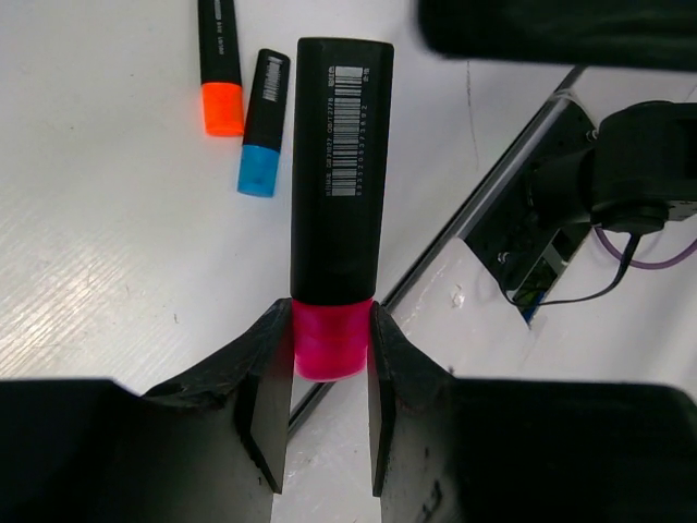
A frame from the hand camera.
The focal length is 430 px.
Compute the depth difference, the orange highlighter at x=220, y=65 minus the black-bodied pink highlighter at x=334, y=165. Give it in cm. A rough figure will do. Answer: 17 cm
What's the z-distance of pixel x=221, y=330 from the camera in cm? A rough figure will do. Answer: 30 cm
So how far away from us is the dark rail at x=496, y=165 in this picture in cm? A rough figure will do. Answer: 40 cm
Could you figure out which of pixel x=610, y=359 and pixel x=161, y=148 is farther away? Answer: pixel x=610, y=359
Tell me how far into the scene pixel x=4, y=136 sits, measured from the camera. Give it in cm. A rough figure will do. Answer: 25 cm
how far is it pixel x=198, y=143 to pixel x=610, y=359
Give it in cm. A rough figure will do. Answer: 46 cm
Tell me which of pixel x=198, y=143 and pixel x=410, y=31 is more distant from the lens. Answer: pixel x=410, y=31
